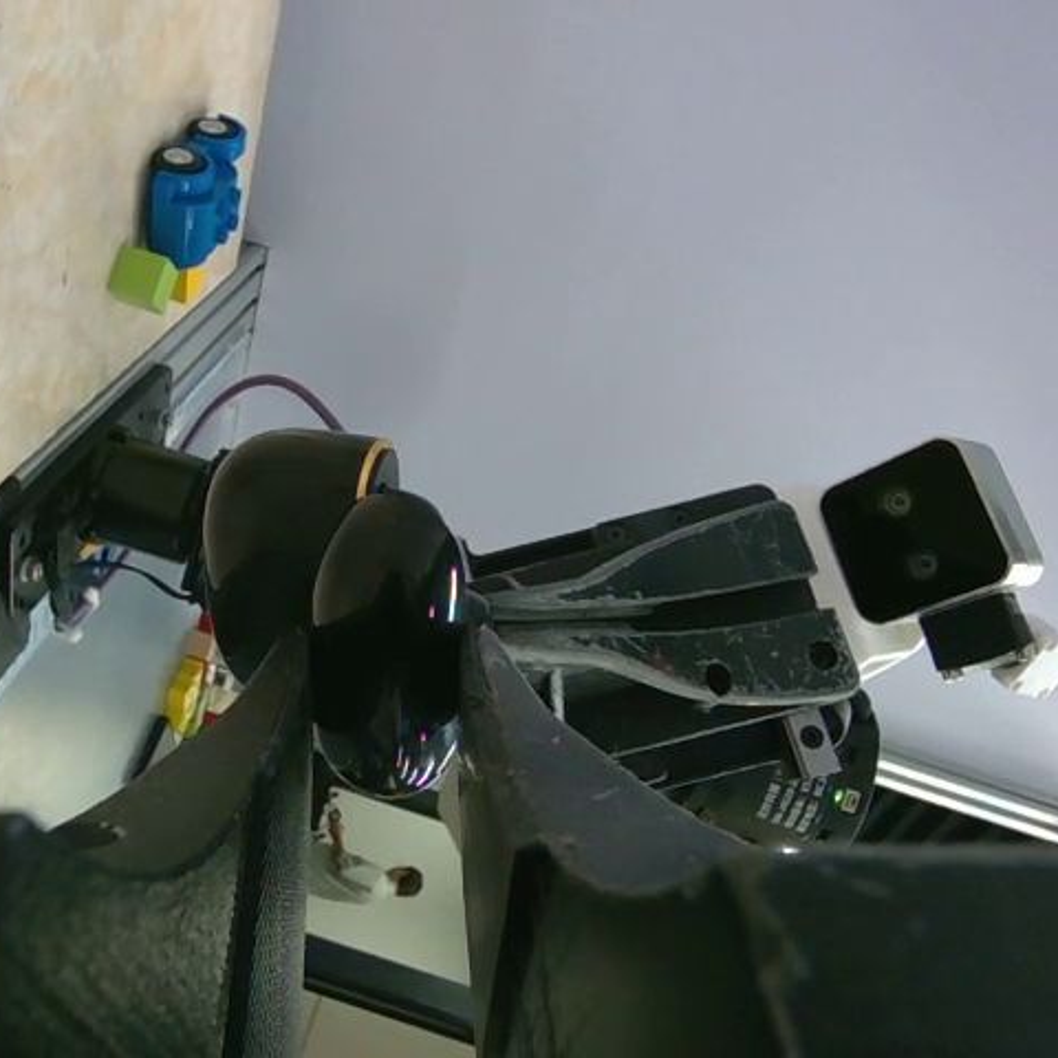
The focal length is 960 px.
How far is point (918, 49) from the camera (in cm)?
61.0
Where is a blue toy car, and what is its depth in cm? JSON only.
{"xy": [197, 197], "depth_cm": 50.1}
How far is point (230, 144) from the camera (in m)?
0.527
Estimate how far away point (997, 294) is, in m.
0.682
